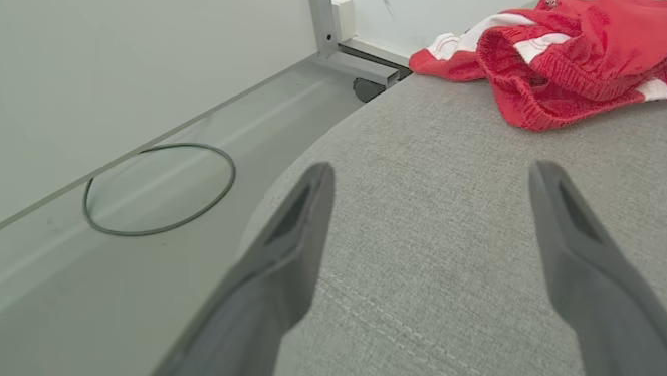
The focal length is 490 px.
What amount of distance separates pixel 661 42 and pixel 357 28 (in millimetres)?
848

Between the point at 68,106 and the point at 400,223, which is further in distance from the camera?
the point at 68,106

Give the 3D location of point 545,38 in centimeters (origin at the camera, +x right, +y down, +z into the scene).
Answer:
(13.8, -9.8, 29.6)

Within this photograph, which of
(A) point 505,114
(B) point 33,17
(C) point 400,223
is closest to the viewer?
(C) point 400,223

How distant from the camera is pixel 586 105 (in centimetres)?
28.5

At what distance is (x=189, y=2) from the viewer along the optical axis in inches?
31.32

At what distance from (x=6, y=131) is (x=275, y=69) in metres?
0.430

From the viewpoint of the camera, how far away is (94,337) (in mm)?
622

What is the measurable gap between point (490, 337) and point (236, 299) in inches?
6.59

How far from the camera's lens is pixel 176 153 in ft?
3.030

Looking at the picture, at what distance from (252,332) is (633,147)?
27.0cm

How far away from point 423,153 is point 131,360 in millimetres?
453

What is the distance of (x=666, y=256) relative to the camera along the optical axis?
211mm

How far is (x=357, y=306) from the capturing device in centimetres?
24.8

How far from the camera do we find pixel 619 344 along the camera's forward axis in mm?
65

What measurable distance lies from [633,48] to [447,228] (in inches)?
5.91

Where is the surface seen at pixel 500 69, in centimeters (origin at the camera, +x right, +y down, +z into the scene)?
(11.5, -8.2, 31.9)

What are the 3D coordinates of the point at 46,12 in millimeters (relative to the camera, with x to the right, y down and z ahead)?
(-360, -223, 668)

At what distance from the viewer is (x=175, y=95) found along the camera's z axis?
0.828 m

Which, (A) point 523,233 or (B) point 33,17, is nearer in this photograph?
(A) point 523,233

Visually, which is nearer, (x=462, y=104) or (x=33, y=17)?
(x=462, y=104)

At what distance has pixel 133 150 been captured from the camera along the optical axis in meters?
0.808

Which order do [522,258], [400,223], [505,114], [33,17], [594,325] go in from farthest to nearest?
[33,17]
[505,114]
[400,223]
[522,258]
[594,325]
